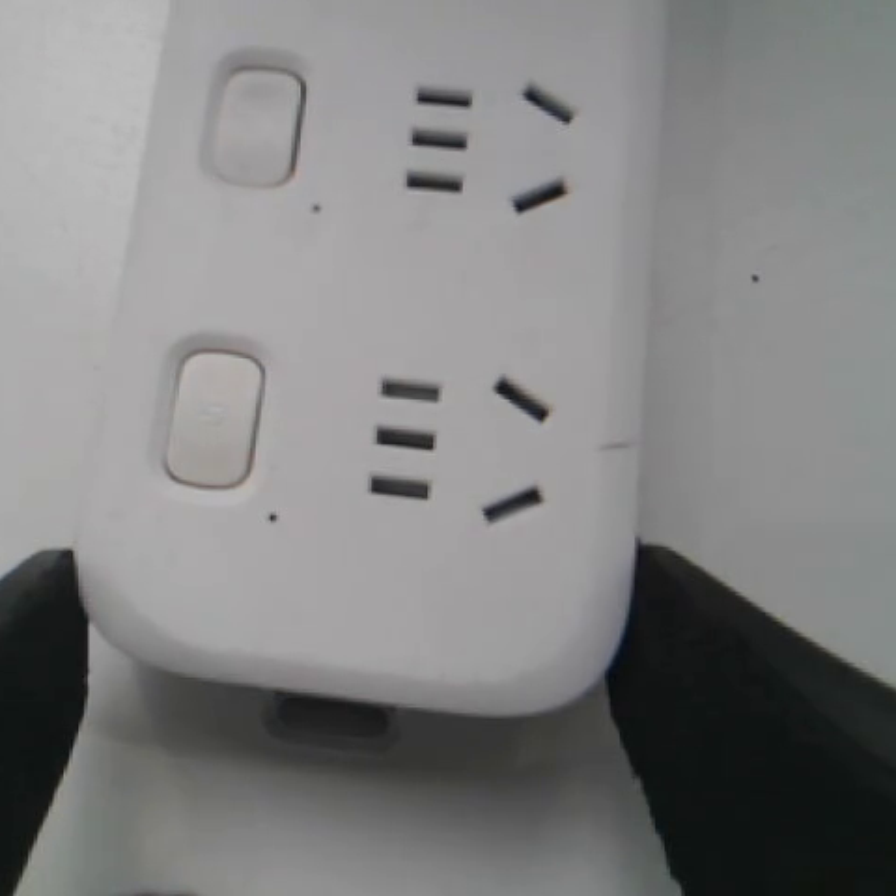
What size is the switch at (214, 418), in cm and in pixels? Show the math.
Actual size ≈ 1.6 cm
Edge pixels: (205, 485), (224, 354)
Size in pixels = sqrt((224 - 205)^2 + (485 - 354)^2) = 132 px
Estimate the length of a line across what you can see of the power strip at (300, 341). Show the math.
Actual size ≈ 6.5 cm
Edge pixels: (117, 331), (641, 361)
Size in pixels = sqrt((641 - 117)^2 + (361 - 331)^2) = 525 px
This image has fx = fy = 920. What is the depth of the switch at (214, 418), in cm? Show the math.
Distance from the camera = focal length * actual size / size in pixels = 920 * 1.6 / 132 = 11.2 cm
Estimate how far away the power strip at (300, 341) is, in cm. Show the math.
Distance from the camera = focal length * actual size / size in pixels = 920 * 6.5 / 525 = 11.4 cm
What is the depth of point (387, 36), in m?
0.123
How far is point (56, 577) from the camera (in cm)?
10.9
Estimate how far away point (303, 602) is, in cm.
10.7
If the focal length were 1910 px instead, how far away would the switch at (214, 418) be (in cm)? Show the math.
Distance from the camera = focal length * actual size / size in pixels = 1910 * 1.6 / 132 = 23.2 cm
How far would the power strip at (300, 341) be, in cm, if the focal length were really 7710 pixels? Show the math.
Distance from the camera = focal length * actual size / size in pixels = 7710 * 6.5 / 525 = 95.5 cm
